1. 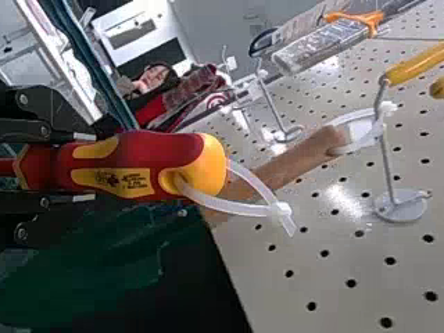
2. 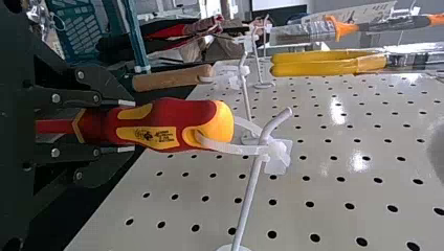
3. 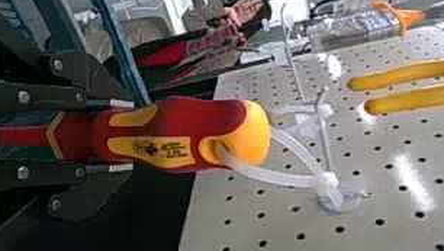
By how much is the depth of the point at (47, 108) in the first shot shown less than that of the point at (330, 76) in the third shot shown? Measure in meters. 0.355
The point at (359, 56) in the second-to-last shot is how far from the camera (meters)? 0.212
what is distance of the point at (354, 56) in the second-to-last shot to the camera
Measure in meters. 0.214
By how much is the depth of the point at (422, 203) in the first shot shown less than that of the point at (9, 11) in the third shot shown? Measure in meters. 0.179
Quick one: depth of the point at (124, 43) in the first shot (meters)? 4.390
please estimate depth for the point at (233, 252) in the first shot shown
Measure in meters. 0.261
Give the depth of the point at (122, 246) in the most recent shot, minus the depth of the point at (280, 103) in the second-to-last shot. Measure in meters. -0.070
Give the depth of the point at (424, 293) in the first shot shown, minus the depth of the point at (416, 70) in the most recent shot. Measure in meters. -0.042
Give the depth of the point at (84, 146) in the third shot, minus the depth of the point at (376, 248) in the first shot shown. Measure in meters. -0.069
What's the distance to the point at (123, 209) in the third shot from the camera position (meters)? 0.329
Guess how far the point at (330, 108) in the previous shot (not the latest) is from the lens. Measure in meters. 0.318
